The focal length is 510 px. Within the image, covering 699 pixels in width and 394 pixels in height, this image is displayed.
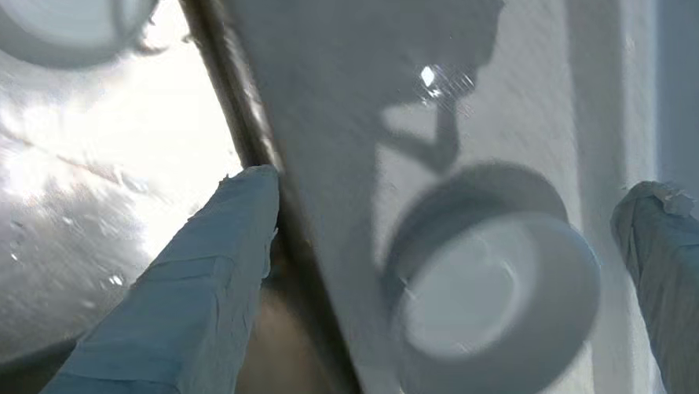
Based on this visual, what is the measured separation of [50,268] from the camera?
437 mm

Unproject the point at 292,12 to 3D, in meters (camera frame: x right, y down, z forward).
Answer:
(-0.025, -0.083, 0.238)

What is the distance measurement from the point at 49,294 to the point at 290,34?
0.337m

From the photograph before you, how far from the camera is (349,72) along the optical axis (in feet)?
0.812

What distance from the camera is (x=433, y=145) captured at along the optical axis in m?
0.267

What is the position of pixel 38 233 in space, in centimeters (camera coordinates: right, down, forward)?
(-24.8, 3.1, 43.1)

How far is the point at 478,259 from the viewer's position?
0.295 m

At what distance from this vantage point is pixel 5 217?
424 millimetres

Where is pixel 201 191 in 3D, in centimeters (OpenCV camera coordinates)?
(-12.3, -0.4, 44.1)

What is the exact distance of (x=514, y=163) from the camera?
0.281 metres

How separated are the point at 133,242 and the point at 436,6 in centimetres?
32.2

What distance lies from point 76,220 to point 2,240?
0.183 feet

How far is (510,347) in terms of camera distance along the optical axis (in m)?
0.309

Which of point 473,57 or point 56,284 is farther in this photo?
point 56,284

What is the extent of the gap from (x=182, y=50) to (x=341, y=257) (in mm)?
244

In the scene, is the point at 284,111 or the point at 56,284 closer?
the point at 284,111

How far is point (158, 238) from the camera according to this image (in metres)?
0.442

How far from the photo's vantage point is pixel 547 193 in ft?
0.950

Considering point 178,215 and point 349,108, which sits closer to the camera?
point 349,108

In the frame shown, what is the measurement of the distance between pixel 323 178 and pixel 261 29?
0.074 meters

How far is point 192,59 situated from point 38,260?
20.6 centimetres
